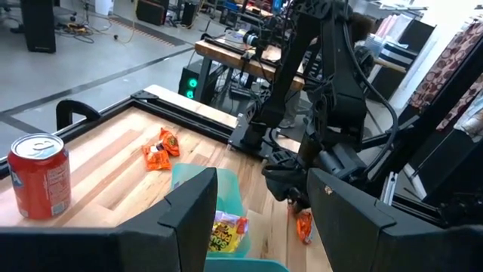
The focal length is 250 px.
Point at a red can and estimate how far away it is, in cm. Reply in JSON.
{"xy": [38, 159], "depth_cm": 31.3}
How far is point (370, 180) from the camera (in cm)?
66.2
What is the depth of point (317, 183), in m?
0.094
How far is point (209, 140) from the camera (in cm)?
69.3
